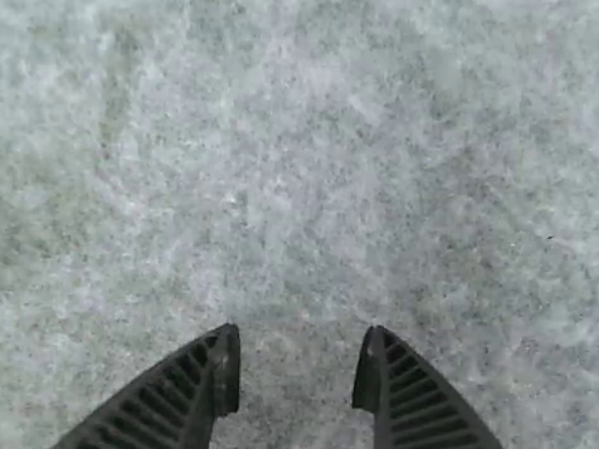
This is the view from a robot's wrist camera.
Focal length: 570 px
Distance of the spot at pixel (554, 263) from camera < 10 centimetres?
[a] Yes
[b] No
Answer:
b
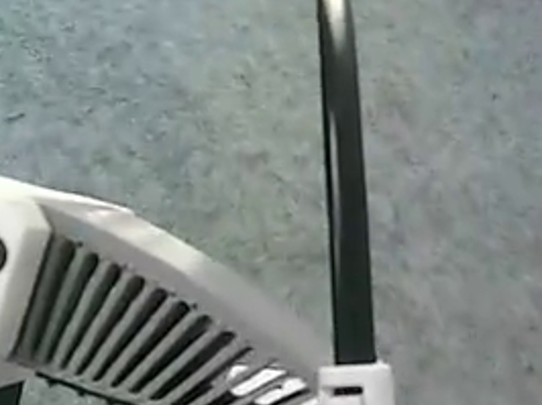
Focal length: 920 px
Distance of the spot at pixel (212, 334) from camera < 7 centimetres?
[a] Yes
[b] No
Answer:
b
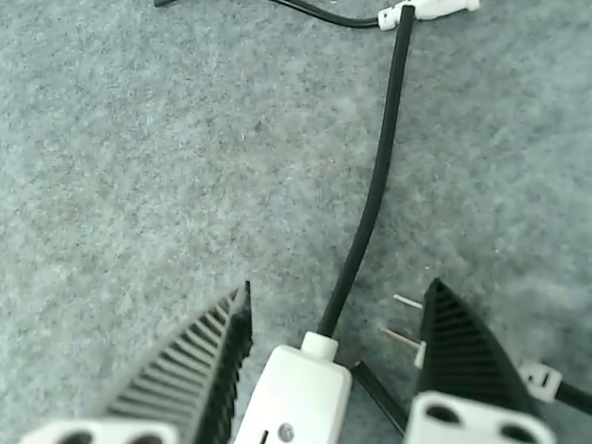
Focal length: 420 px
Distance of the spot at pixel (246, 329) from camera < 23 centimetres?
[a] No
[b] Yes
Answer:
b
